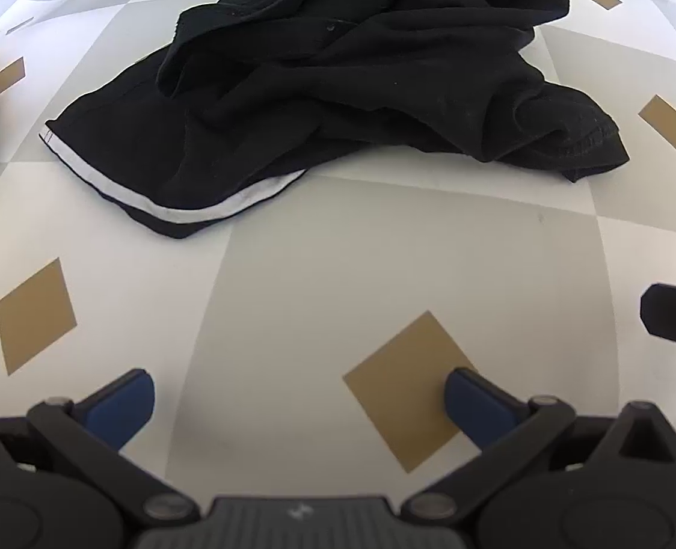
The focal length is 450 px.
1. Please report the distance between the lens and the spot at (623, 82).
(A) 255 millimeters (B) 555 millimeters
A
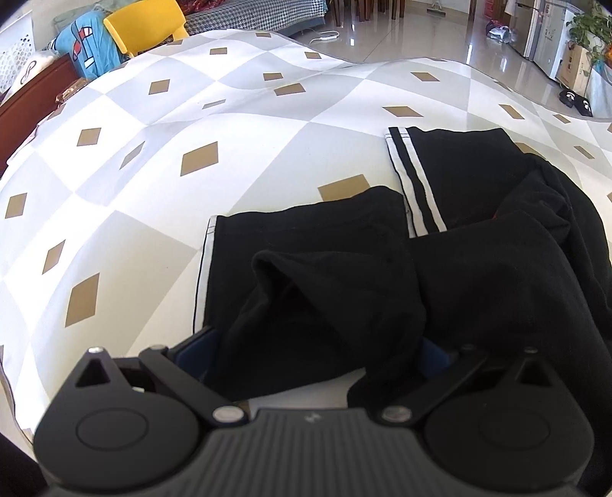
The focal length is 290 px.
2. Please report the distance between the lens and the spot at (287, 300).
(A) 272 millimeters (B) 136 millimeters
B
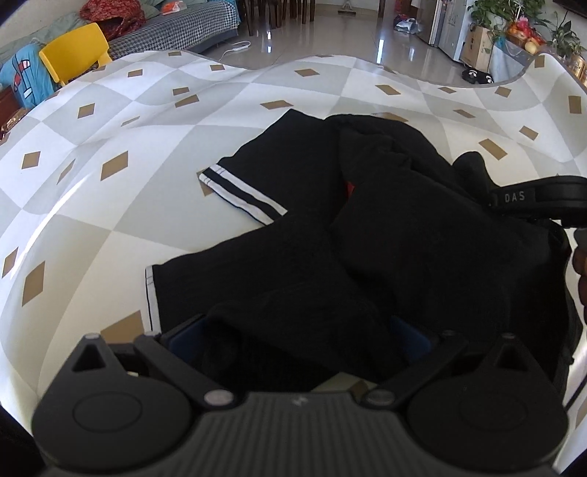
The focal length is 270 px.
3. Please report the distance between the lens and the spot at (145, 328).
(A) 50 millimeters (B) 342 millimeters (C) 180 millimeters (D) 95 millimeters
C
